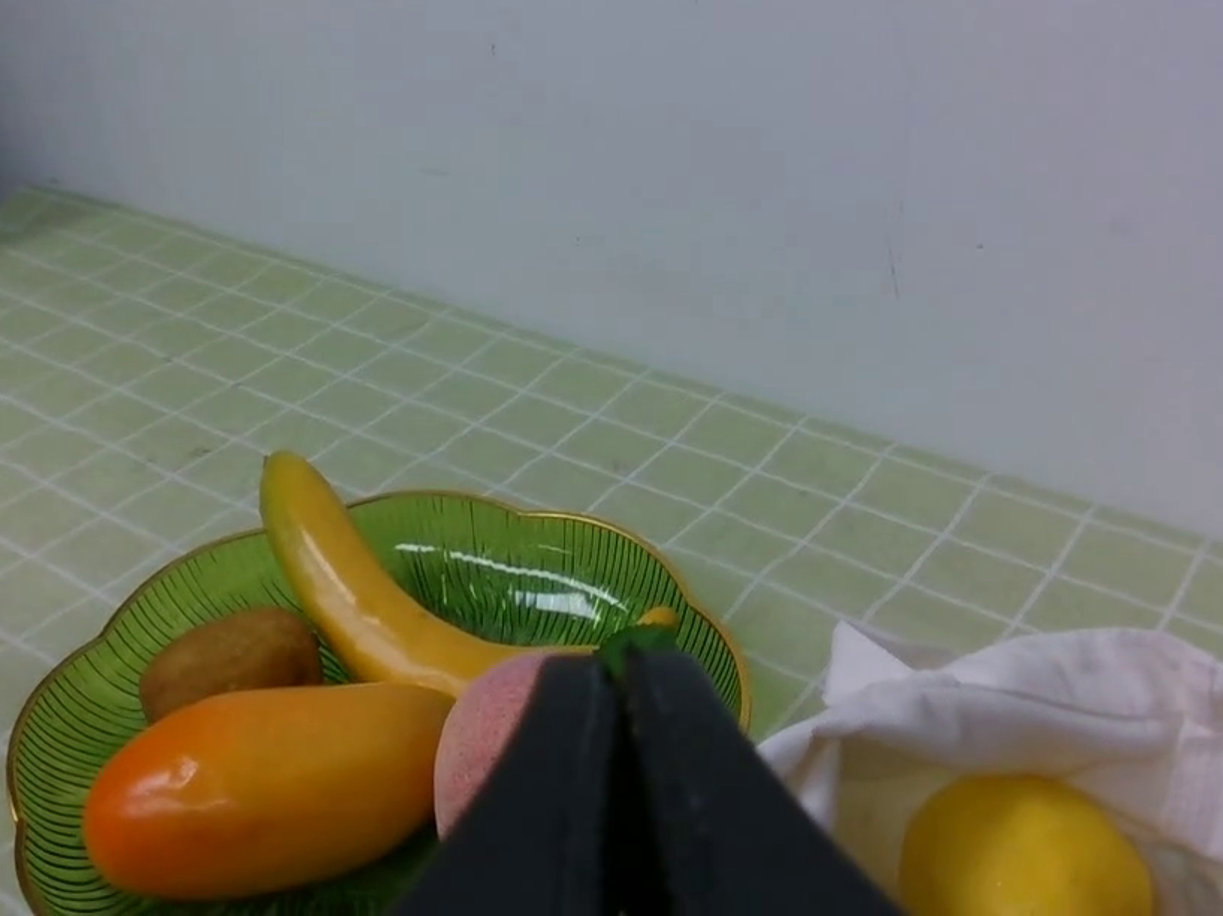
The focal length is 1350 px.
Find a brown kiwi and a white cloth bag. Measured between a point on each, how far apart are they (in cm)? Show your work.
Brown kiwi: at (250, 649), depth ≈ 47.8 cm
White cloth bag: at (1107, 709), depth ≈ 38.6 cm
Gap in the image plane ≈ 26.5 cm
Depth gap = 47.8 - 38.6 = 9.2 cm
Distance = √(gap in the image plane² + depth gap²) = √(26.5² + 9.2²) = 28.1 cm
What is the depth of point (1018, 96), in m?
0.574
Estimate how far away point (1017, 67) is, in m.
0.570
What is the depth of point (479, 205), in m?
0.817
